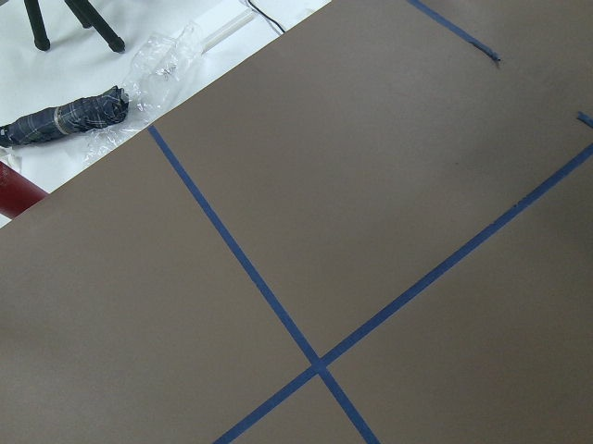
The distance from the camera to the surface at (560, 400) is 38 cm.
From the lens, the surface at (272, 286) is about 47 cm away.
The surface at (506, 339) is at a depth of 41 cm.
